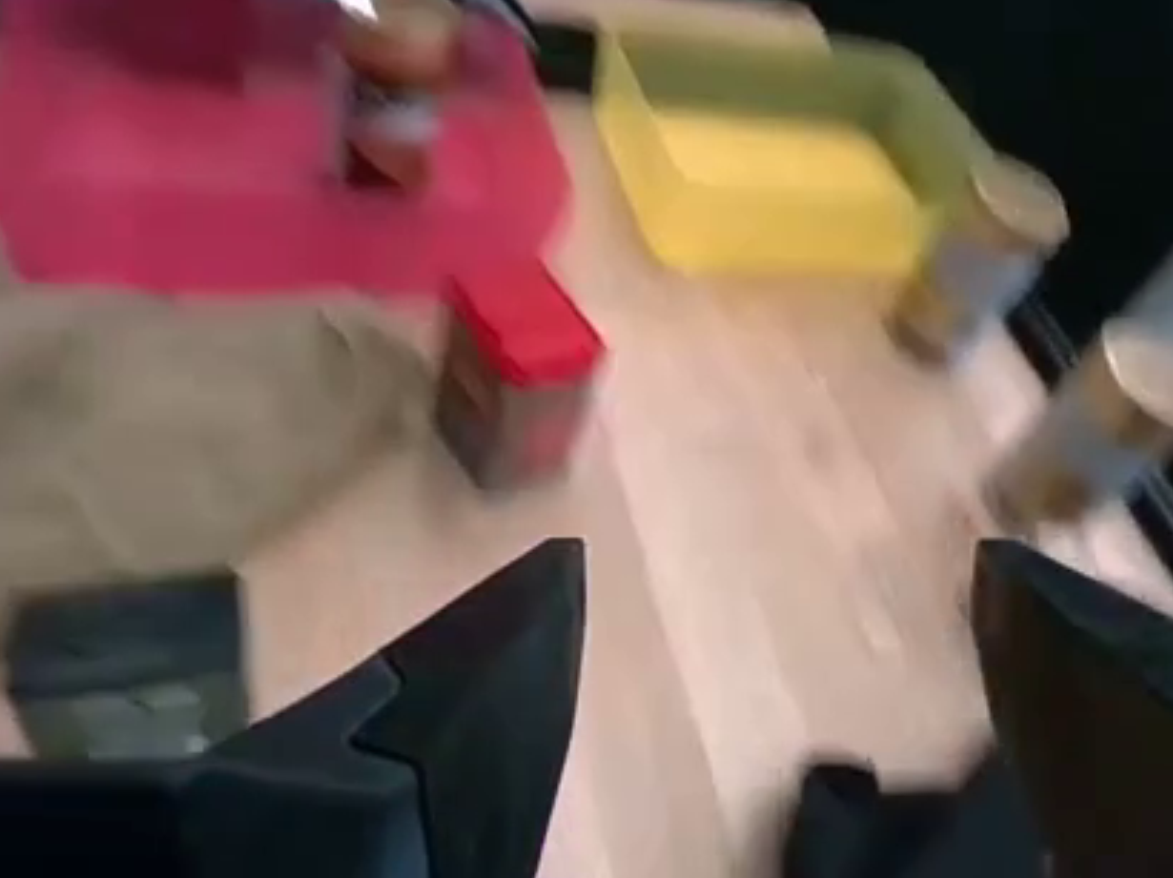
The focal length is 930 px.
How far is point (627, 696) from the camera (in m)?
0.37
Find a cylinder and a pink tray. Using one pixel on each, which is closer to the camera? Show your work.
Cylinder: at (1131, 407), depth ≈ 42.4 cm
Pink tray: at (153, 110), depth ≈ 50.5 cm
Depths: 42.4 < 50.5
Closer: cylinder
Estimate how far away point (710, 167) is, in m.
0.64
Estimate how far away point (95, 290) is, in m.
0.39
